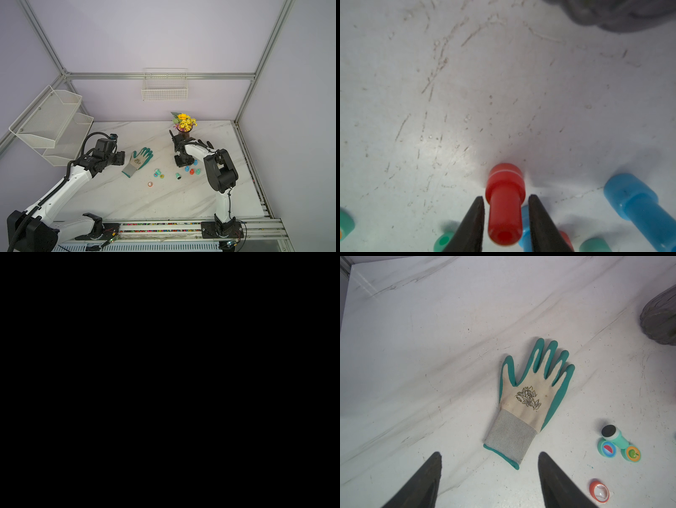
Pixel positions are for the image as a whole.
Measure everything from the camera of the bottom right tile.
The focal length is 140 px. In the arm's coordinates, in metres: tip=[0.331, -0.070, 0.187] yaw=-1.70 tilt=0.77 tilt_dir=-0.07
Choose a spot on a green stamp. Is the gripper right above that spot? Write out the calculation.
Green stamp: pixel (614, 435)
Where the gripper would land: (496, 440)
Error right in the image: about 0.190 m
Error up in the image: about 0.009 m
Image right, in the arm's axes = (cos(yaw), sin(yaw)) = (cos(-1.70), sin(-1.70)) = (-0.129, -0.992)
Image up, in the arm's axes = (-sin(yaw), cos(yaw)) = (0.992, -0.129)
Move = error right * image right + error up * image up = 0.190 * (-0.129, -0.992) + 0.009 * (0.992, -0.129) = (-0.016, -0.190) m
Goal = tip + move = (0.331, -0.070) + (-0.016, -0.190) = (0.315, -0.260) m
Distance to move = sqrt((-0.016)^2 + (-0.190)^2) = 0.191 m
Lined up (within 0.02 m)? 0.191 >= 0.02, so no
